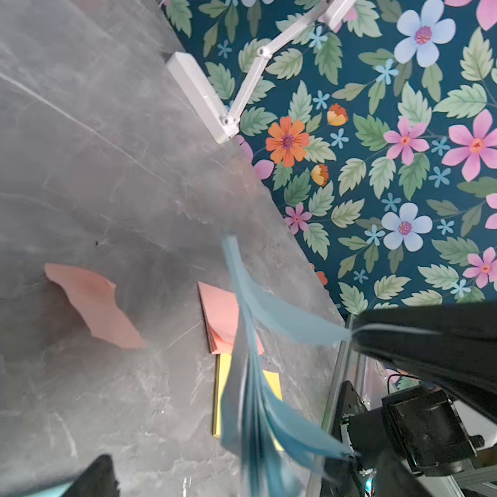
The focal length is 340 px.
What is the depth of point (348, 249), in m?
0.73
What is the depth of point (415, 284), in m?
0.71
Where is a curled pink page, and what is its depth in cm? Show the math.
Location: (89, 291)
Opposite edges: (69, 266), (133, 348)
Span in the image = √((133 − 69)² + (348 − 266)²) = 104 px
Real span ≈ 7.4 cm
Distance = focal length × real span / span in the image = 340 × 7.4 / 104 = 24.2 cm
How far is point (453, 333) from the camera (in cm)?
9.2
